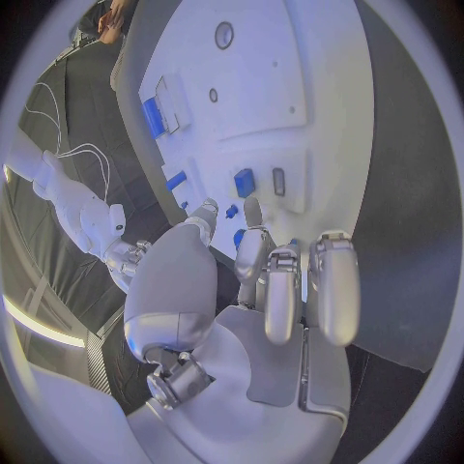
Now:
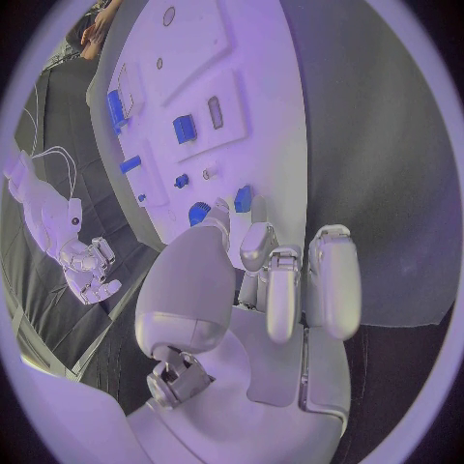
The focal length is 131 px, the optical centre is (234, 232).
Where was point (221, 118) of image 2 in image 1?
[284, 189]
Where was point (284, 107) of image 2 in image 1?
[342, 204]
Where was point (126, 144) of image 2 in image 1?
[166, 151]
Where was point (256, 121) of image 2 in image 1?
[315, 202]
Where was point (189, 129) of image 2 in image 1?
[248, 182]
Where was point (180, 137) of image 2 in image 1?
[241, 194]
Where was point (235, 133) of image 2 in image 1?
[294, 207]
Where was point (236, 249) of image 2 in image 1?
hidden
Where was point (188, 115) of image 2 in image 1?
[248, 169]
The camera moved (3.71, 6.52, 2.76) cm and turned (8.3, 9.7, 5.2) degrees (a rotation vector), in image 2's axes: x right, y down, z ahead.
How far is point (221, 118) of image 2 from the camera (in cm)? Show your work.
Match in image 1: (284, 189)
Lens distortion: too large to triangulate
Depth ≈ 10.3 cm
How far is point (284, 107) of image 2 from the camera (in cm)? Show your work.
Match in image 1: (342, 204)
Lens distortion: too large to triangulate
Depth ≈ 8.1 cm
